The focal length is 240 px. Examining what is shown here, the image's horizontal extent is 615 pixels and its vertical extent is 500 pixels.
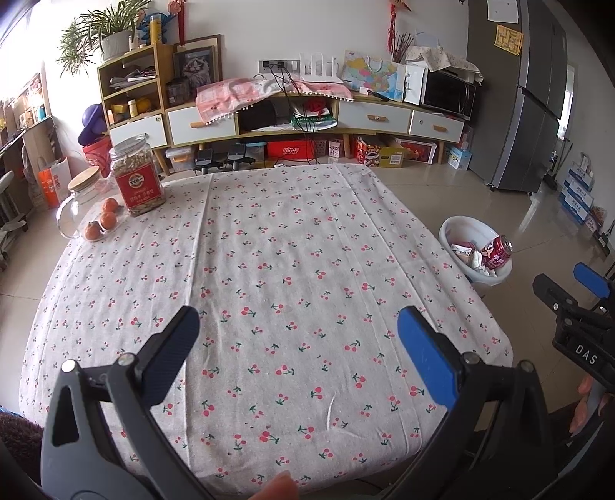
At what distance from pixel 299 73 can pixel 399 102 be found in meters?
0.631

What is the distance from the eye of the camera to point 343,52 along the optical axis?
1096 millimetres

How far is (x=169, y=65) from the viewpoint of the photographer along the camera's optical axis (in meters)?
0.899

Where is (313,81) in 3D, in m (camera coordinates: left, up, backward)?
(-0.089, 0.879, -1.083)

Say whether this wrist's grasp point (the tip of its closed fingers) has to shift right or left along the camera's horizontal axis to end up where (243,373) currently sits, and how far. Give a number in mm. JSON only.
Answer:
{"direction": "left", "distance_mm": 56}

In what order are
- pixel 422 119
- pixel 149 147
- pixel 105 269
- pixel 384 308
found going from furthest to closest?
pixel 422 119
pixel 149 147
pixel 105 269
pixel 384 308

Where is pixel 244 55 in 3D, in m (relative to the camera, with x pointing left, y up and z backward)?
(0.313, 1.094, -1.046)

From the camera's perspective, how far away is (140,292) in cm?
27.7

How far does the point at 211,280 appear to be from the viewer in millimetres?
304

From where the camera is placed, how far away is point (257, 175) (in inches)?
20.39

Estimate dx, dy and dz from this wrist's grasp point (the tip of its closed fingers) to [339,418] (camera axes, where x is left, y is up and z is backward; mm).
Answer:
(-40, -135, -47)

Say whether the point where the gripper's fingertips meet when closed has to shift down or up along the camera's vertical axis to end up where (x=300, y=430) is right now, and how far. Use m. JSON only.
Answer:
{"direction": "down", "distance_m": 0.142}

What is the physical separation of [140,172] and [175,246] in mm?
175

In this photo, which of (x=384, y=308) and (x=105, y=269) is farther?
(x=105, y=269)

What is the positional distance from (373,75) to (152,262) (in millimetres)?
1535

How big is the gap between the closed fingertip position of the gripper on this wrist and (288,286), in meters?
0.173

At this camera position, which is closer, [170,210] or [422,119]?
[170,210]

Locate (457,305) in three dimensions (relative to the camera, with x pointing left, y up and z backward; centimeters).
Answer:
(-22.8, -9.1, -27.3)

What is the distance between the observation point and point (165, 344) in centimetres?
7.5

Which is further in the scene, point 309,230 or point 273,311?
point 309,230

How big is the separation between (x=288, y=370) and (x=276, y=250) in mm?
179

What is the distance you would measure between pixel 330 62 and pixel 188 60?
2.770 ft

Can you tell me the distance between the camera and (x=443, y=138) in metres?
1.271

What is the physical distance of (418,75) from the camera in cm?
101.2

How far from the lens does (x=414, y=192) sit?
111.3cm

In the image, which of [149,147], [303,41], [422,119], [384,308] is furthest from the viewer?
[422,119]

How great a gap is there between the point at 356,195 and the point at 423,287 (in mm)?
237
